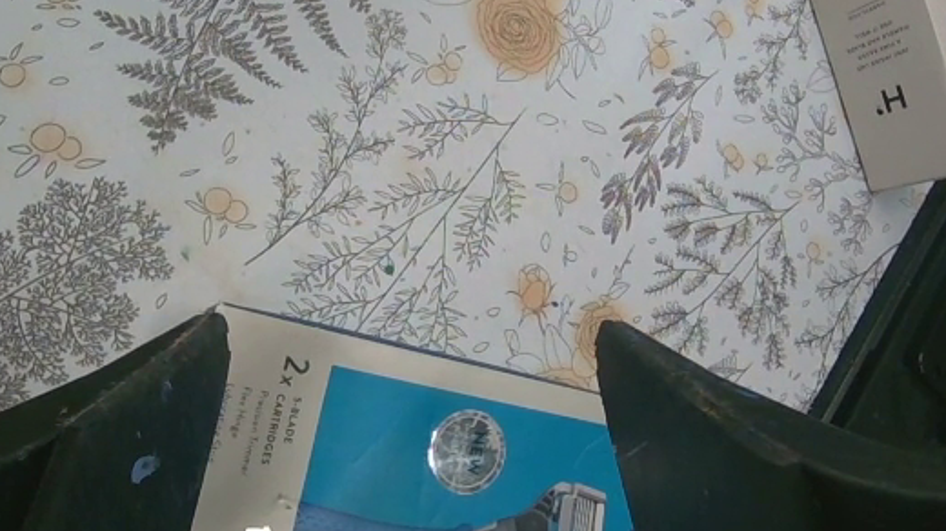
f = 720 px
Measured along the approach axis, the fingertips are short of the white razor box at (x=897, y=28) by 22.5 centimetres.
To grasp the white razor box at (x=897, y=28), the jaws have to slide right.
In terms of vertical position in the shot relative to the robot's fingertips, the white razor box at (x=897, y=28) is further up.
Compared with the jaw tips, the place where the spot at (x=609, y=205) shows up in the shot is higher.
